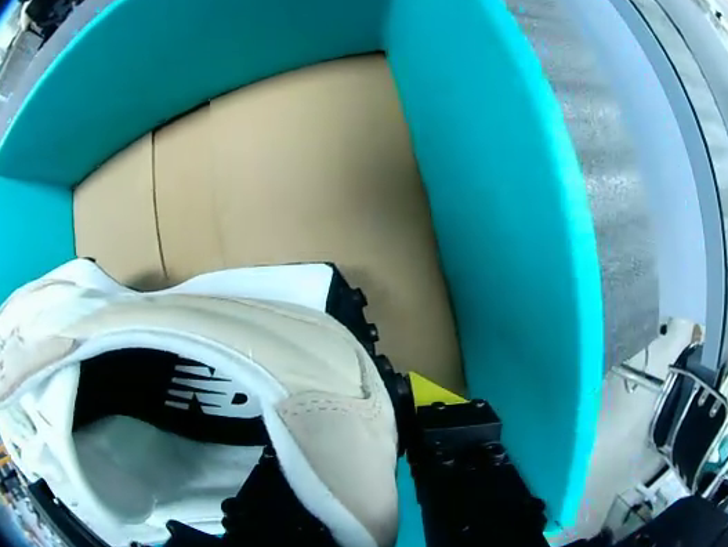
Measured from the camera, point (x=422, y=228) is 19 cm away.
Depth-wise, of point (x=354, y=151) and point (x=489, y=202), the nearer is point (x=489, y=202).
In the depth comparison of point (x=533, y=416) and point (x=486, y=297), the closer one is point (x=533, y=416).
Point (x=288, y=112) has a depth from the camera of 19 cm.
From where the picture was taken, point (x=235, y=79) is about 17 cm away.
